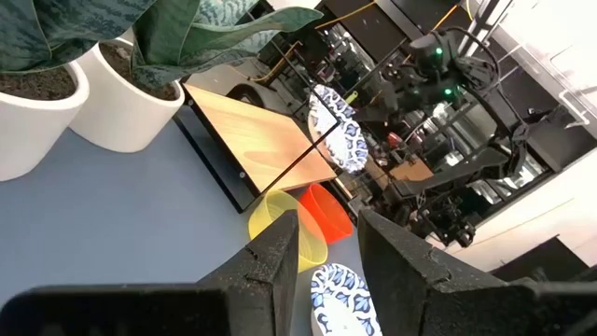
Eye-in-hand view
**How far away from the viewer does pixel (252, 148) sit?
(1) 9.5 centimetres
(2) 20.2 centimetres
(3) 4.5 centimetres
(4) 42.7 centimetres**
4

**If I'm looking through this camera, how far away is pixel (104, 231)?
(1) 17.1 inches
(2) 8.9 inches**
2

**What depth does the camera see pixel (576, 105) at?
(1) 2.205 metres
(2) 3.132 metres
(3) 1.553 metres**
1

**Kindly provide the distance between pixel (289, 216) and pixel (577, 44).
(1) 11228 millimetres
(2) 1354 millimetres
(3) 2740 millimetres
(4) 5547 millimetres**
3

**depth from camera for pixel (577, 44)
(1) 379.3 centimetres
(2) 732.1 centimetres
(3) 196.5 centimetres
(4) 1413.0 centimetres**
3

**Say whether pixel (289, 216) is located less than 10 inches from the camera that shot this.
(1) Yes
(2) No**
1

